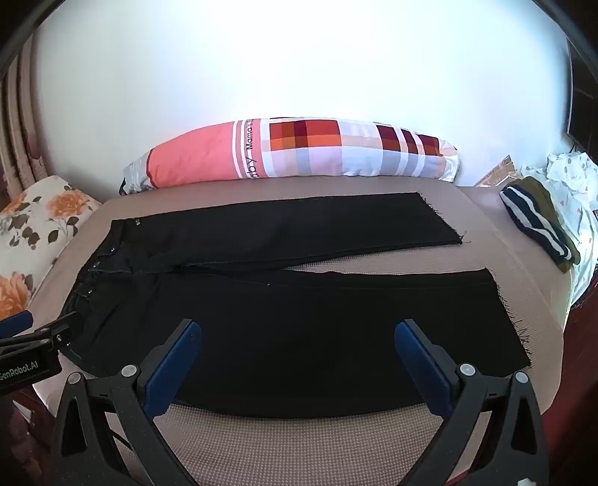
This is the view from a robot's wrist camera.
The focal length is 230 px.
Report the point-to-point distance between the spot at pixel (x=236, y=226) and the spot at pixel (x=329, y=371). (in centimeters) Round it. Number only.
30
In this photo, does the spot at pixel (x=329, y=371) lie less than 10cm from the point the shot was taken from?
no
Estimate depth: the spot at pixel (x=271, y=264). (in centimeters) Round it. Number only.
34
